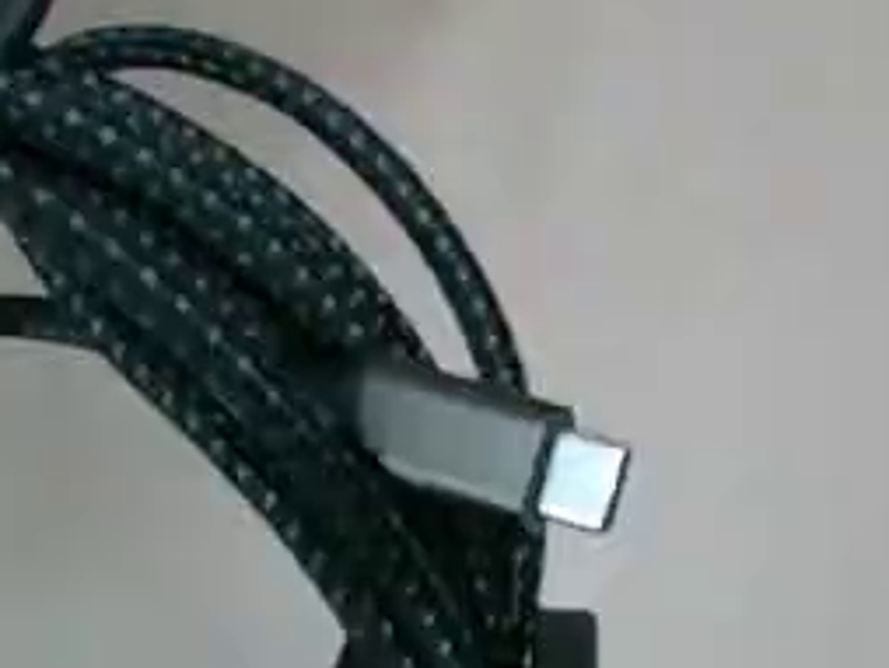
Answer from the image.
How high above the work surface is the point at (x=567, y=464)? 0.244m
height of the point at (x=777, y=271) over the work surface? 0.000m
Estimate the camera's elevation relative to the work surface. 0.355m
